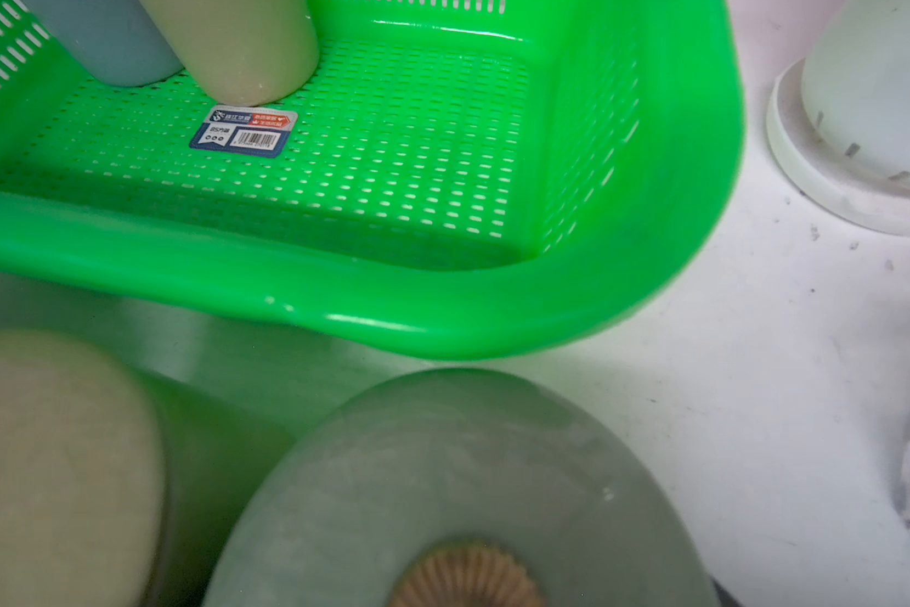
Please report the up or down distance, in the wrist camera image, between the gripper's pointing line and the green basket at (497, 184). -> 60 mm up.
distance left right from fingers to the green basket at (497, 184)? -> 20 mm right.
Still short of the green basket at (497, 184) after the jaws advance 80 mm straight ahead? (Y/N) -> Y.
